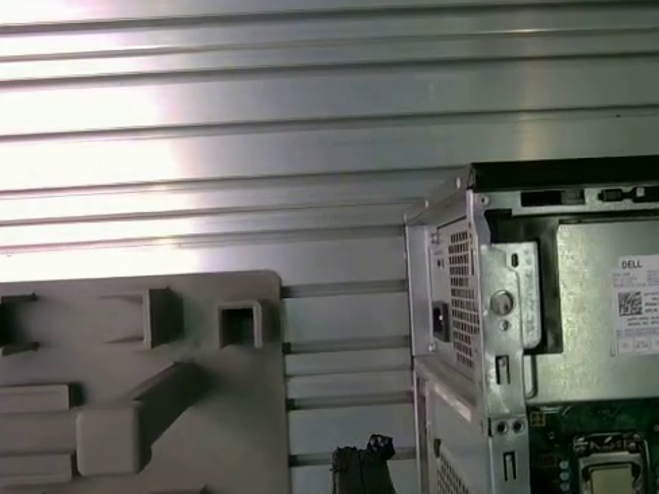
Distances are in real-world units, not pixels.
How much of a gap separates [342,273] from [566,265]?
0.180 m

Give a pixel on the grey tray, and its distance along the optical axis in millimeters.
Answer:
(112, 335), 368 millimeters

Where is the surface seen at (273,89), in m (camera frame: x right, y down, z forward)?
(-0.040, -0.113, 0.388)

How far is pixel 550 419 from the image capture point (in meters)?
0.364

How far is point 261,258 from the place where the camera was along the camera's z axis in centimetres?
38.1

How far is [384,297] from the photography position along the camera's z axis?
381mm

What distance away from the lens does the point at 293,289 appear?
381 mm

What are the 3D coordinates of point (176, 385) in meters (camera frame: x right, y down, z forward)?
(-0.095, 0.086, 0.327)

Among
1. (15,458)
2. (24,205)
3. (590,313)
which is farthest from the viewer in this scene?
(24,205)

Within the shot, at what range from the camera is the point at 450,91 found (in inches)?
15.42

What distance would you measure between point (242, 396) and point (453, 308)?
159mm

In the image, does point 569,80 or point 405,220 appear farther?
point 569,80

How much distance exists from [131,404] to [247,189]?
0.186 meters

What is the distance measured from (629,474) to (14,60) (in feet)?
1.714

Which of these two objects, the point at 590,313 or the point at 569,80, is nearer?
the point at 590,313

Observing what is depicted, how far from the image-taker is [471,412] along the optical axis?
0.229 metres

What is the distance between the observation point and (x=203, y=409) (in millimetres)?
367

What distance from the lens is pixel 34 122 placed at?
15.09 inches
